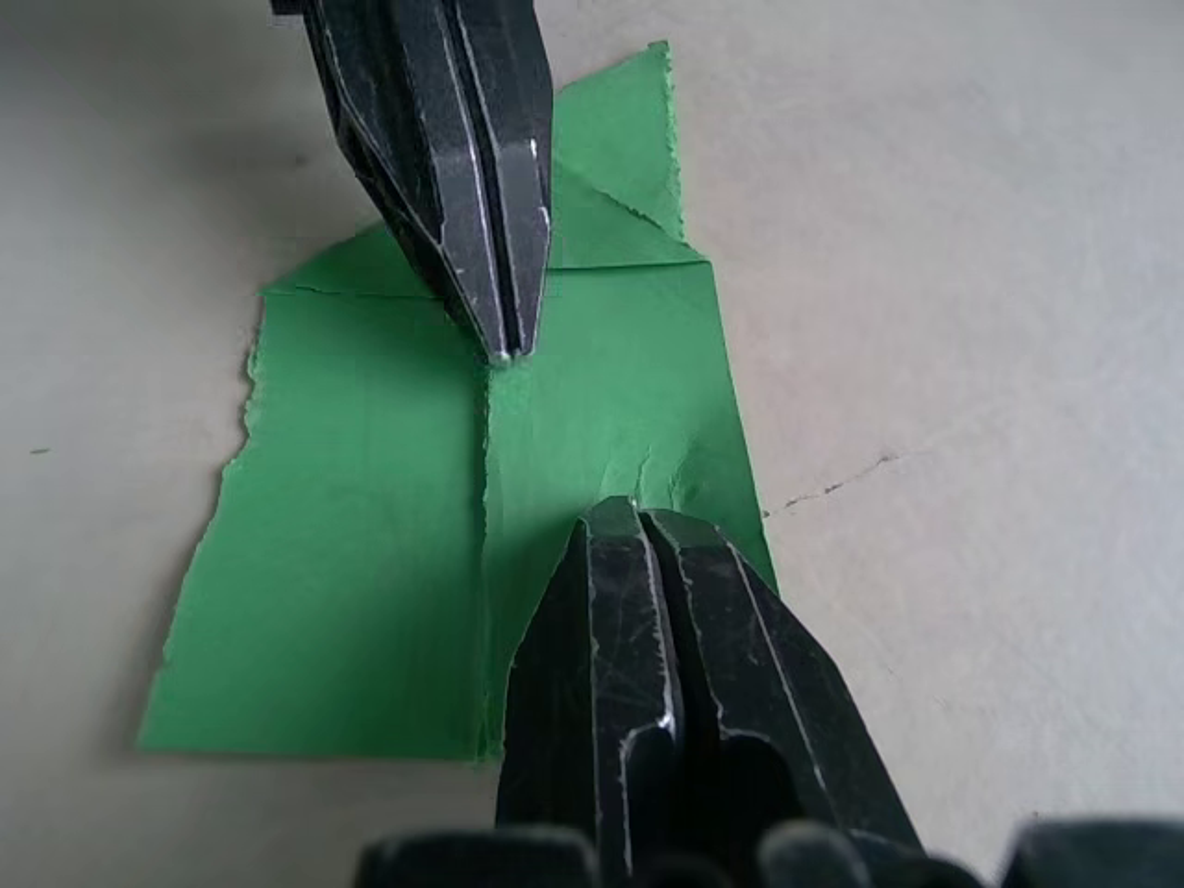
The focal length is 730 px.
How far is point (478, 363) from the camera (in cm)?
11.6
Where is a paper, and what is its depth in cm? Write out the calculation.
Position in the image: (409, 485)
Endpoints: (164, 655), (715, 304)
Size in pixels = √((715 - 164)² + (655 - 304)²) = 653 px
True size ≈ 9.6 cm
Distance from the camera = focal length · true size / size in pixels = 730 · 9.6 / 653 = 10.7 cm
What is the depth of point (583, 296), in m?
0.122
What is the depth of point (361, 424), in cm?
10.9
